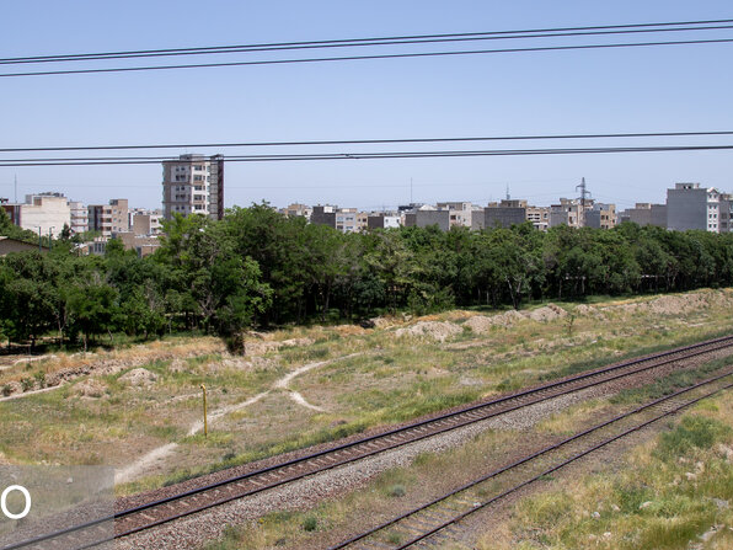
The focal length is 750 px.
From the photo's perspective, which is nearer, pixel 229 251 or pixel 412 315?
pixel 229 251

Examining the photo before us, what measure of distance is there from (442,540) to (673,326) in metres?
44.7

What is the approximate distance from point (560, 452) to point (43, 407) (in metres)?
18.0

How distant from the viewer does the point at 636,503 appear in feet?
50.6

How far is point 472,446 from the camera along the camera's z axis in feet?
61.5

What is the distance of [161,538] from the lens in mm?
12421

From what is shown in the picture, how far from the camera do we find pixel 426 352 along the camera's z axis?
137 feet

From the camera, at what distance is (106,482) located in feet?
55.1

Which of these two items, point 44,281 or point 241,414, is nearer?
point 241,414

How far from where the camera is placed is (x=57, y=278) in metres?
41.0

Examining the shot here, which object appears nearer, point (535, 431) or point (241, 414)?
point (535, 431)

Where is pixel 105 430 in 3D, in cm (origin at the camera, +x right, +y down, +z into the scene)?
(-806, 479, 2248)

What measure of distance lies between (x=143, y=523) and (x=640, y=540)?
8686mm

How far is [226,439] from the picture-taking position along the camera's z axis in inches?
844

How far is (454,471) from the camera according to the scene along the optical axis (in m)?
16.8

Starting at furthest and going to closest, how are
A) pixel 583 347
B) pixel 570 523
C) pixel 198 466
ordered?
pixel 583 347, pixel 198 466, pixel 570 523

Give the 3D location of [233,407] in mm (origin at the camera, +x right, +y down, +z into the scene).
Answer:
(-4925, 4898, 27245)

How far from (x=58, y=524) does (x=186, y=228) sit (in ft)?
124

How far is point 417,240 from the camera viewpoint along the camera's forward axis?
78.4 metres

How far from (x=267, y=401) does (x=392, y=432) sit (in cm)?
978

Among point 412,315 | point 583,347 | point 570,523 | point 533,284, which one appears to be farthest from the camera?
point 533,284

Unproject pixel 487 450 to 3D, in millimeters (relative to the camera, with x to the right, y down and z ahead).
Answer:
(2912, 4285, 18542)

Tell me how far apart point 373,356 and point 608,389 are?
52.3ft
